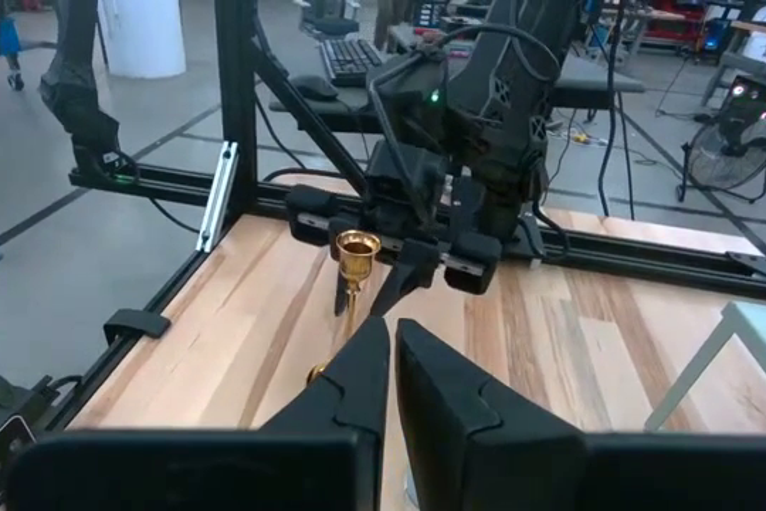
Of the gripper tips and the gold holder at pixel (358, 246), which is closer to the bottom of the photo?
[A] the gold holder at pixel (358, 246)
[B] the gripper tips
B
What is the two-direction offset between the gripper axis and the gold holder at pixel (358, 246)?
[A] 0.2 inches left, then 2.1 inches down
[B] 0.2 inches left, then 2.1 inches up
A
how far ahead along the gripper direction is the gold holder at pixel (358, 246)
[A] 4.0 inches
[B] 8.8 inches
B
